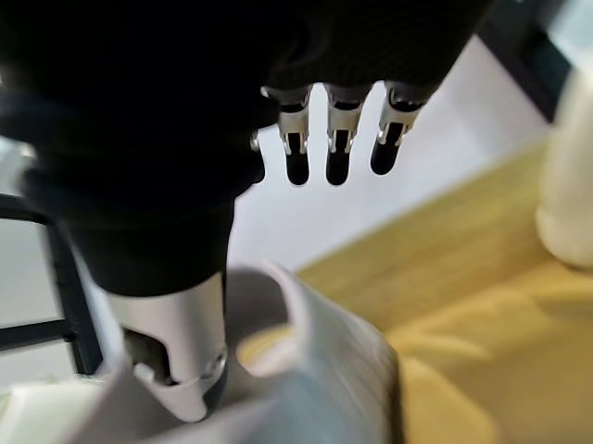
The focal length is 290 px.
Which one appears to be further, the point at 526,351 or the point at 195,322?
the point at 526,351

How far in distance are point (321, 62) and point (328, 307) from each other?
92mm

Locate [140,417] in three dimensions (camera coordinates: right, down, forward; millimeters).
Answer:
(-43, 54, 86)

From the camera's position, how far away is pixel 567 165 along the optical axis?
0.123 meters

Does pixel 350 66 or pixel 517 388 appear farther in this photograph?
pixel 517 388

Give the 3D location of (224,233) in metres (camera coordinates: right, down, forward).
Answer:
(-0.013, -0.001, 0.065)

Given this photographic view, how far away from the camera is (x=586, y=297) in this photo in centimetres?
11.8

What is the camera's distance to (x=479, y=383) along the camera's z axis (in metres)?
0.122

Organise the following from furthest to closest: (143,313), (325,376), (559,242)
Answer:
1. (559,242)
2. (325,376)
3. (143,313)

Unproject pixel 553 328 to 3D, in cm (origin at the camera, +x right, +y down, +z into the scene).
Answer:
(11.1, 3.8, 11.8)

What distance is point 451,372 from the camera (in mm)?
129

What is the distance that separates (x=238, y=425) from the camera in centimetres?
7.5

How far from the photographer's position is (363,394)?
0.105 m

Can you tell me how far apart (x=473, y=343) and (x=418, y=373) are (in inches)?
1.12

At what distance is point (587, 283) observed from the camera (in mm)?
126

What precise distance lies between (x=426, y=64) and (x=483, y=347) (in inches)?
4.79

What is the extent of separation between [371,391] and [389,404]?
0.014 meters

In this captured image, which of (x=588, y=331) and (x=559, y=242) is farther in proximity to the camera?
(x=559, y=242)

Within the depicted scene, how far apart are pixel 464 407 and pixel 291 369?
0.091 metres

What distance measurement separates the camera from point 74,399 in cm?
16.5

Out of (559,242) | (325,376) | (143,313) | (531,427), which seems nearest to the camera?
(143,313)

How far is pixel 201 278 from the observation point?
0.199 ft

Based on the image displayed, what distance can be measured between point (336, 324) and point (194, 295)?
0.068 metres
